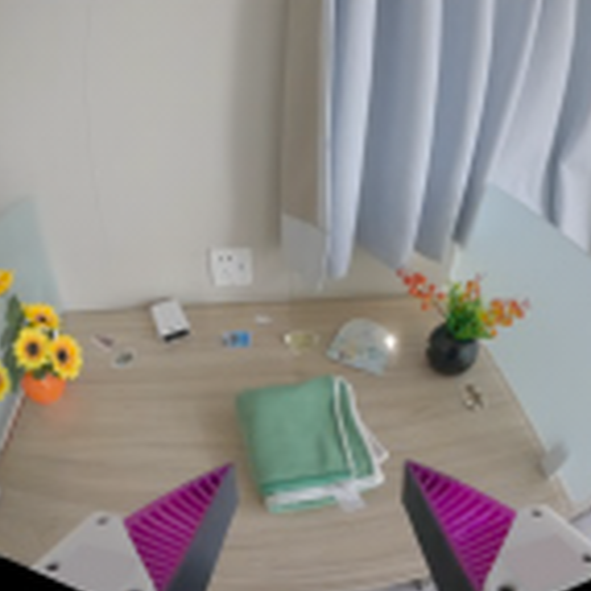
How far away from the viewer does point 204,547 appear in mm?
94

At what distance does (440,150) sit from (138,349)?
2.307ft

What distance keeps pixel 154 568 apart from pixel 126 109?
692 mm

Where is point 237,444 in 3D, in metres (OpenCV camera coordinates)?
(-0.093, 0.227, 0.523)

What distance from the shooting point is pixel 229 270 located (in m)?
0.773

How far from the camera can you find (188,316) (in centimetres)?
77.9

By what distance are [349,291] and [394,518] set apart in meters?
0.535

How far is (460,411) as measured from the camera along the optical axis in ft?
1.897

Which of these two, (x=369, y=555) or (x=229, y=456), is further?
(x=229, y=456)

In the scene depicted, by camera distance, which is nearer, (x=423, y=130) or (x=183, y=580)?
(x=183, y=580)

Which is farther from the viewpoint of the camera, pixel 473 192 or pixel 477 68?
pixel 473 192

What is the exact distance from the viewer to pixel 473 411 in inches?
22.67

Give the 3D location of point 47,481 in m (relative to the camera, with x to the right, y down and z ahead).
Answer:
(-0.415, 0.283, 0.420)

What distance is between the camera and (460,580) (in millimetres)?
65

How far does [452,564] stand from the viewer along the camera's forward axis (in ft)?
0.240

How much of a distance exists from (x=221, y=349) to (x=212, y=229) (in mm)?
241

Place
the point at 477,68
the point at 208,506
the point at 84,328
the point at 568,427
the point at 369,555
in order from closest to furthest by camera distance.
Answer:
the point at 208,506 < the point at 369,555 < the point at 568,427 < the point at 477,68 < the point at 84,328

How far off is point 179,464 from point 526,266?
0.672 m

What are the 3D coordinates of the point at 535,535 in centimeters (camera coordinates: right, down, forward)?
(6.9, 6.8, 6.9)

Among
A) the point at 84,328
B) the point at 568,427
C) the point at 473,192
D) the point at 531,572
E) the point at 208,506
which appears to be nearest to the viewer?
the point at 531,572

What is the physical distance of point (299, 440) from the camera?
1.572ft

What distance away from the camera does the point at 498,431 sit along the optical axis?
534mm

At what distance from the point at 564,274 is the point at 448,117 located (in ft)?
1.134
